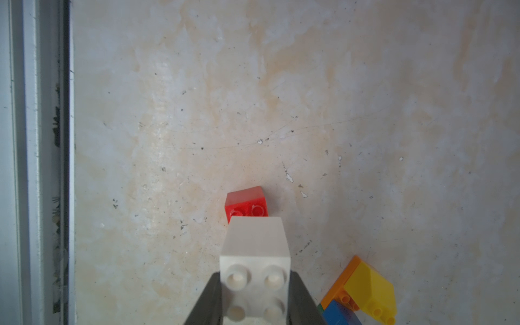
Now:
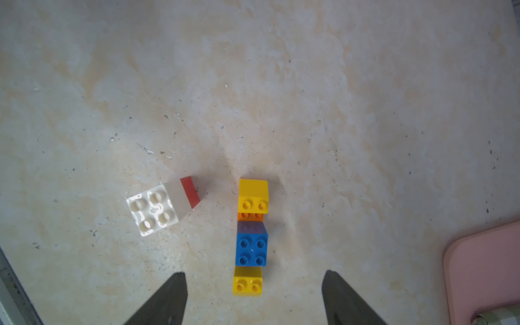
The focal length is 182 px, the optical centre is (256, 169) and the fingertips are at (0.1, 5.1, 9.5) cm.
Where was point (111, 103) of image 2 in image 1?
[283, 104]
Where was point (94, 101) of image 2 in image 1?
[268, 90]
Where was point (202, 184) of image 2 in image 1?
[317, 239]
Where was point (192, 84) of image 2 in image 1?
[371, 136]
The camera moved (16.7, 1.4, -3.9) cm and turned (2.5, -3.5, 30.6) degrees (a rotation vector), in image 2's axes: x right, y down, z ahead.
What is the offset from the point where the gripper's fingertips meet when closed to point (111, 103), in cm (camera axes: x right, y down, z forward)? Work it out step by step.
Same point in image 1: (283, 104)
Lens distortion: small
Without the rotation = (283, 104) rotated by (-2.5, 3.5, -30.6) degrees = (259, 105)
Shift in x = 259 - 111 = 148 px
Pixels from centre = 259 - 256 = 3 px
Depth = (focal length × move right - pixels from centre × move ahead) / shift = (182 × 16.7 - 3 × (-3.9)) / 148 = (3039.4 - (-11.7)) / 148 = 3051.1 / 148 = 20.6 cm
Right of the camera ≈ -16.4 cm
Down from the camera ≈ -7.0 cm
Offset = (right, down, depth) - fingertips = (-16.4, -7.0, 20.6) - (0.1, 5.1, 9.5) = (-16.5, -12.1, 11.1) cm
Between the fingers? no
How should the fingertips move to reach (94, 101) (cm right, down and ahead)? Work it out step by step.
Same point in image 1: (268, 90)
Lens distortion: small
Without the rotation = (268, 90) rotated by (-2.5, 3.5, -30.6) degrees = (239, 101)
Shift in x = 239 - 94 = 145 px
Pixels from centre = 239 - 256 = -17 px
Depth = (focal length × move right - pixels from centre × move ahead) / shift = (182 × 16.7 - (-17) × (-3.9)) / 145 = (3039.4 - 66.3) / 145 = 2973.1 / 145 = 20.5 cm
Right of the camera ≈ -18.2 cm
Down from the camera ≈ -7.2 cm
Offset = (right, down, depth) - fingertips = (-18.2, -7.2, 20.5) - (0.1, 5.1, 9.5) = (-18.3, -12.3, 11.0) cm
Between the fingers? no
